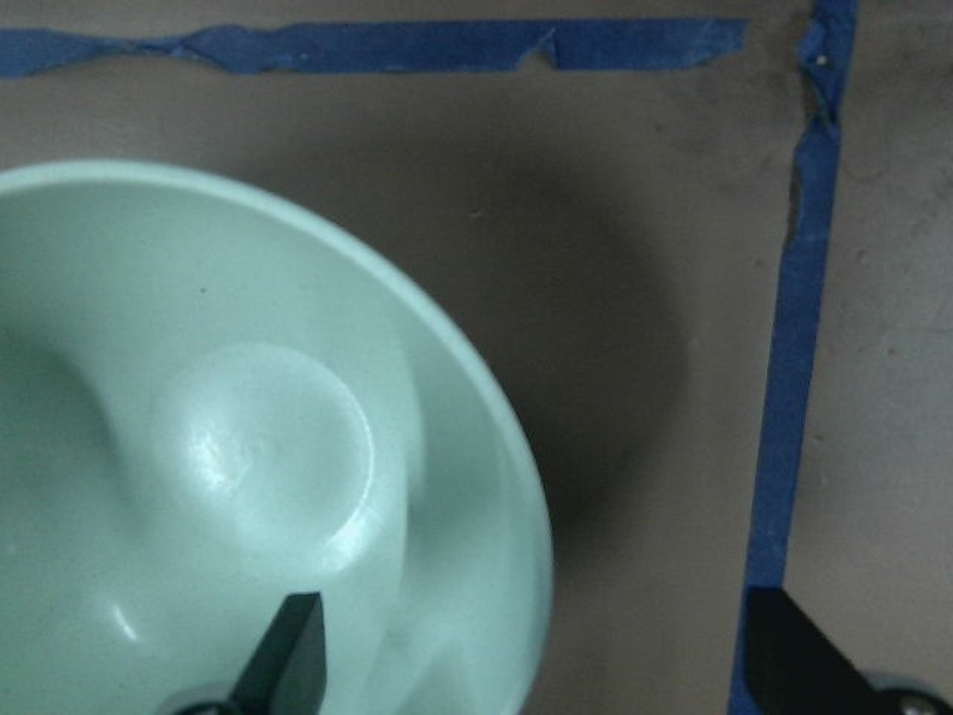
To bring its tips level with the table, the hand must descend 0.015 metres.
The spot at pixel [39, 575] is 0.022 metres above the table.
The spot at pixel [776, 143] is 0.000 metres above the table.
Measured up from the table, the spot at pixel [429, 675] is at 0.034 metres.
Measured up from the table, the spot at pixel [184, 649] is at 0.017 metres.
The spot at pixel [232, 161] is 0.000 metres above the table.
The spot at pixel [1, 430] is 0.019 metres above the table.
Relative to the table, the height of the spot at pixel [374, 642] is 0.020 metres.
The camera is 0.154 metres above the table.
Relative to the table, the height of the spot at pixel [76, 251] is 0.030 metres.
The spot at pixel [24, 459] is 0.017 metres above the table.
